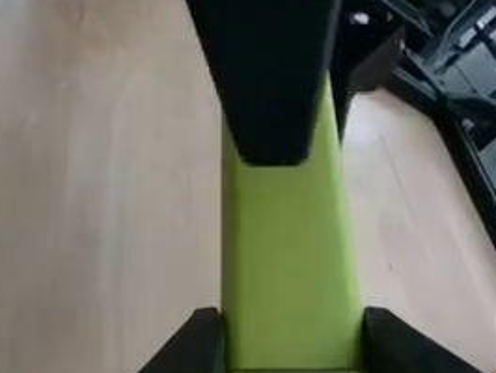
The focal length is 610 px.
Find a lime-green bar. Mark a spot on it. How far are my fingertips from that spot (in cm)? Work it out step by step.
Where the fingertips would meet: at (287, 333), depth ≈ 10.9 cm
Lime-green bar: at (289, 275), depth ≈ 10.6 cm
Ahead = object depth - fingertip depth = 10.6 - 10.9 = -0.3 cm
Right of the fingertips ≈ 0.0 cm
Down from the fingertips ≈ -1.1 cm
Straight-line distance = sqrt(ahead^2 + right^2 + down^2) = sqrt((-0.3)^2 + 0.0^2 + (-1.1)^2) = 1.1 cm
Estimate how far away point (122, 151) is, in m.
0.305
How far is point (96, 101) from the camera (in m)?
0.317
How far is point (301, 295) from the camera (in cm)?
10.4
